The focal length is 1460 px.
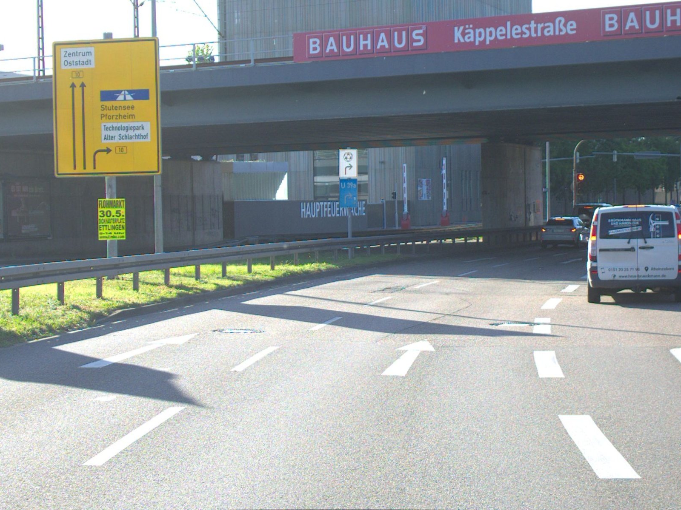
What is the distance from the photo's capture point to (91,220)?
2767 inches

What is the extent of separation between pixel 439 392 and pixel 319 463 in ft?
15.5

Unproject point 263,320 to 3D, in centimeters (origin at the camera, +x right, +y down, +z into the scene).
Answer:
(-129, 108, 2431)

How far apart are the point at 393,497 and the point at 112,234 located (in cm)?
6468

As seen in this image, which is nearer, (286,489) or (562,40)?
(286,489)

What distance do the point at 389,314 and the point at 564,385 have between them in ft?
38.2

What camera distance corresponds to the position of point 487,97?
49145 mm

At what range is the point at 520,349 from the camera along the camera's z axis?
19.3m

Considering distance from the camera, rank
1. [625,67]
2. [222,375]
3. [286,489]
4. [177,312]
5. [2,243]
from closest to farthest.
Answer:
1. [286,489]
2. [222,375]
3. [177,312]
4. [625,67]
5. [2,243]

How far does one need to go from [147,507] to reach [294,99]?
45.3 metres

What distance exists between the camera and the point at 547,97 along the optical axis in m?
48.1

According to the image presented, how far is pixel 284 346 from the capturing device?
19370 mm

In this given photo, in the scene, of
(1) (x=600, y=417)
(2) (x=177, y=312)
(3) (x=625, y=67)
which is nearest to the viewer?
(1) (x=600, y=417)

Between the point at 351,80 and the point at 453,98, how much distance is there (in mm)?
3571

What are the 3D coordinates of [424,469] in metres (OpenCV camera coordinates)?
(0.56, 1.42, 9.70)

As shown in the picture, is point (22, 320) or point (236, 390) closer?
point (236, 390)

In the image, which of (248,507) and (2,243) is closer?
(248,507)

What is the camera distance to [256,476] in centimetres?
925

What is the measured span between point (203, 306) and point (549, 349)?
30.8 feet

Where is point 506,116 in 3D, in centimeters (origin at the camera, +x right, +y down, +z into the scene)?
(560, -466, 4934)

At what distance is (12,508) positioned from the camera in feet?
26.0

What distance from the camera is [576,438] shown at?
11112 mm

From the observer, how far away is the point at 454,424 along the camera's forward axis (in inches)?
478
